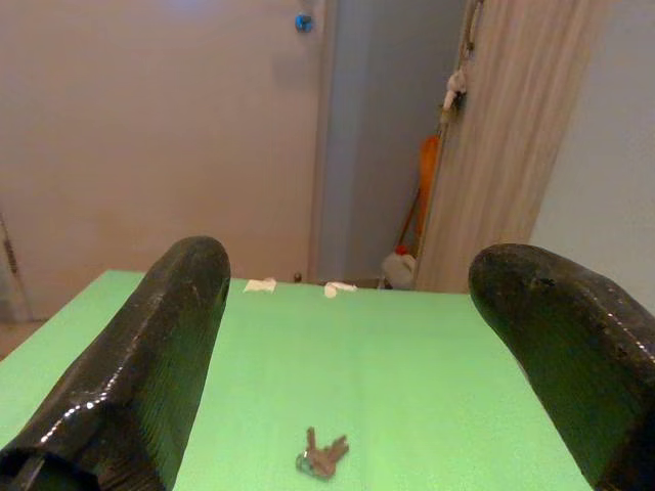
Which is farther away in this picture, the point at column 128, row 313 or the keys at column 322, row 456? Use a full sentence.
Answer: Seen from the camera, of the point at column 128, row 313 and the keys at column 322, row 456 the further one is the keys at column 322, row 456.
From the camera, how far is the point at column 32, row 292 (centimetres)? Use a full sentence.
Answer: Looking through the camera, the point at column 32, row 292 is about 107.6 cm away.
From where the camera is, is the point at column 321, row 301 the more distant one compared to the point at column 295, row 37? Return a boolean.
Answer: False
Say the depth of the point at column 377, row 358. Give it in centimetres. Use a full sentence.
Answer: Looking through the camera, the point at column 377, row 358 is about 46.9 cm away.
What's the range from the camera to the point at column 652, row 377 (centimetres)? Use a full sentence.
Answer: Looking through the camera, the point at column 652, row 377 is about 5.8 cm away.
